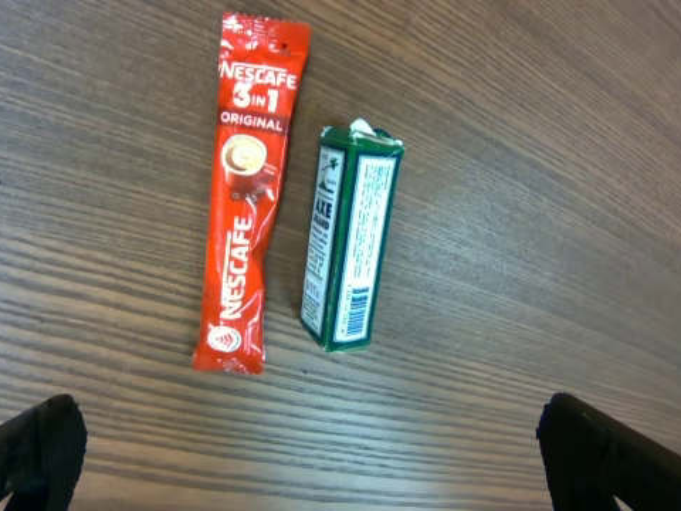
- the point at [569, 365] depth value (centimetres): 34.6
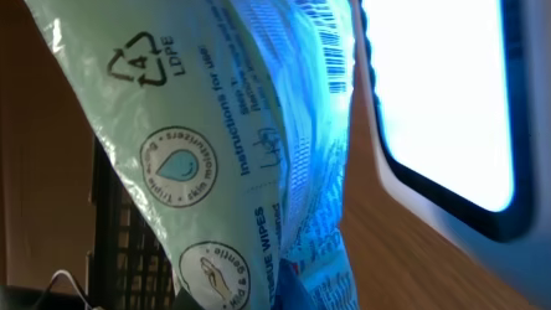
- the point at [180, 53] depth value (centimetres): 7.0
